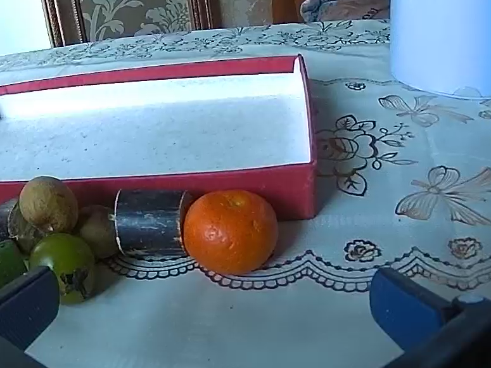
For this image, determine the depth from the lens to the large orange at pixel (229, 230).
Depth: 209 mm.
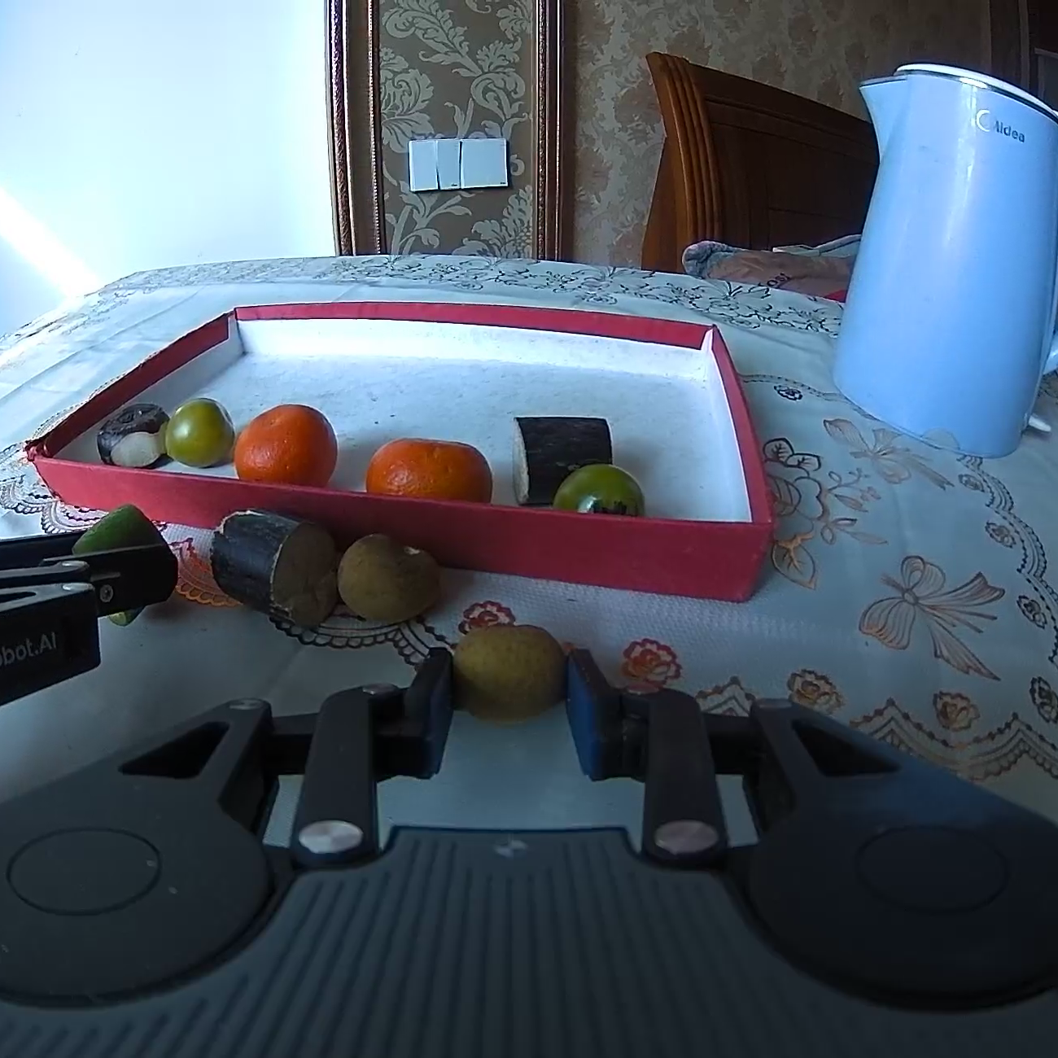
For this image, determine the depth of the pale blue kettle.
Depth: 274 mm.
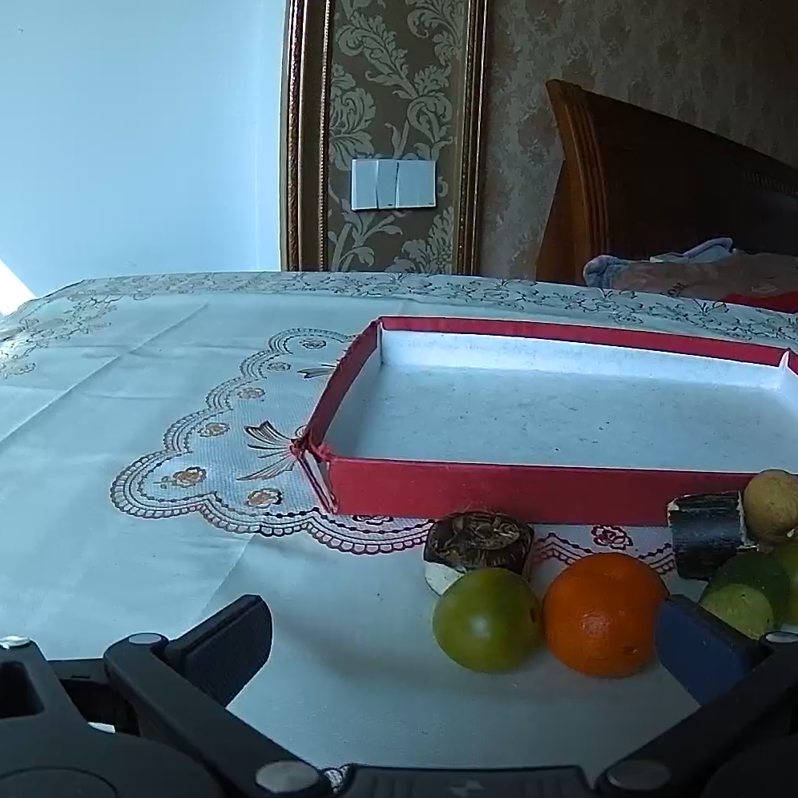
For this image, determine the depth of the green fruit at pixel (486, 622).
Depth: 178 mm.
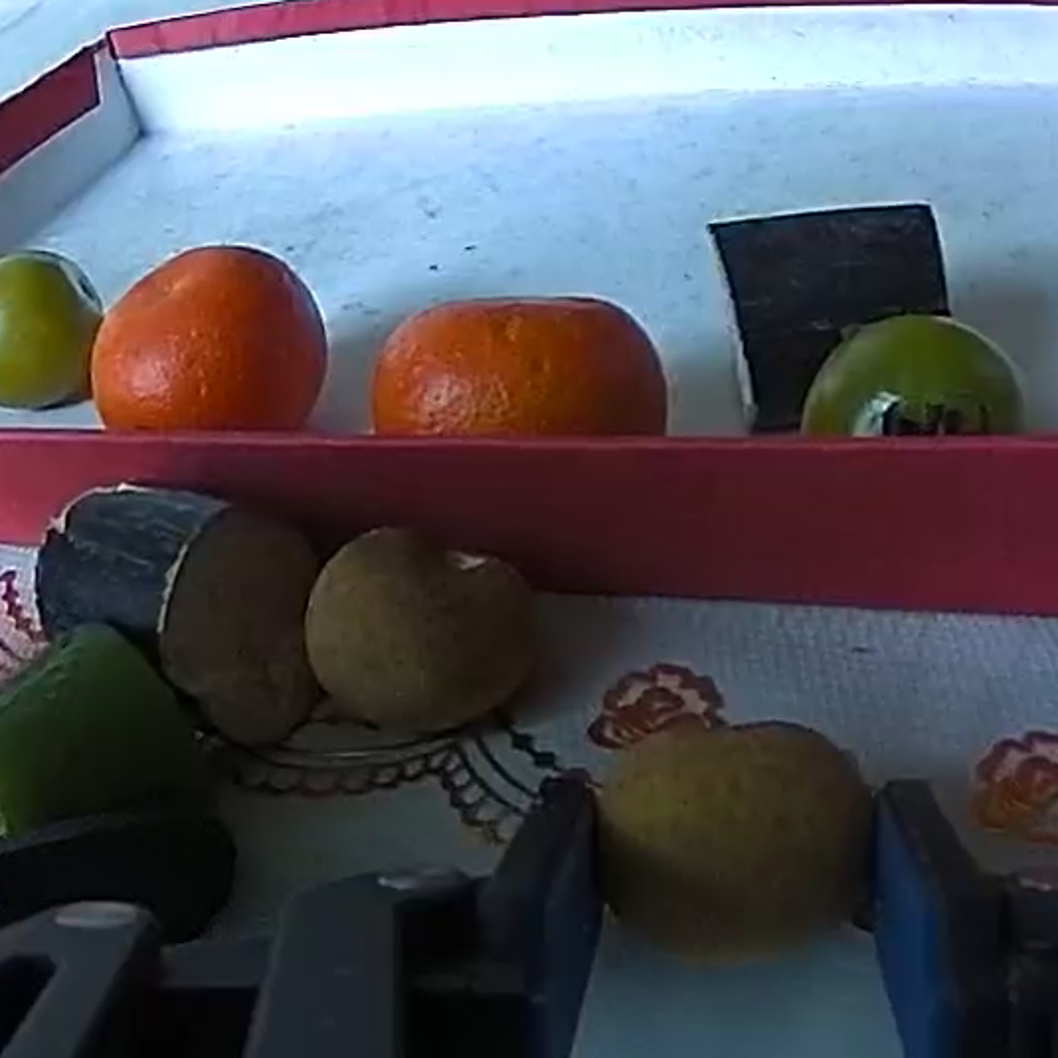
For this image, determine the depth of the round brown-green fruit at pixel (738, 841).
Depth: 133 mm.
